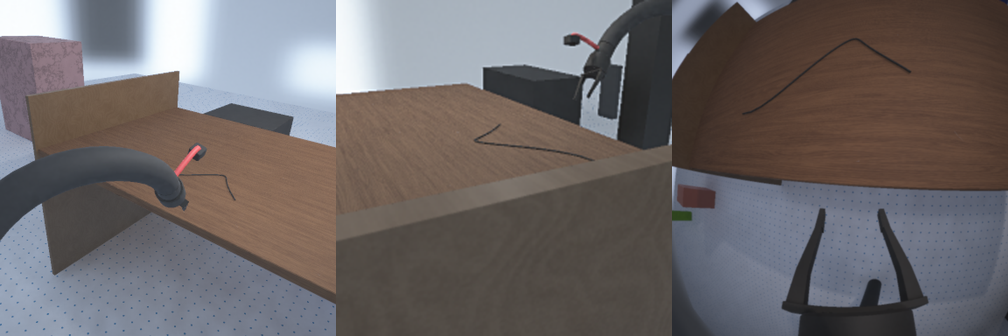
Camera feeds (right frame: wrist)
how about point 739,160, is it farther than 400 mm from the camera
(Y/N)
N
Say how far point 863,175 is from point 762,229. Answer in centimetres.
123.4
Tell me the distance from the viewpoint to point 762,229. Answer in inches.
44.1
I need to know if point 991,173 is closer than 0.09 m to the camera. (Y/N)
N
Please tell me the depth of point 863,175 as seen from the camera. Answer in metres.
0.221
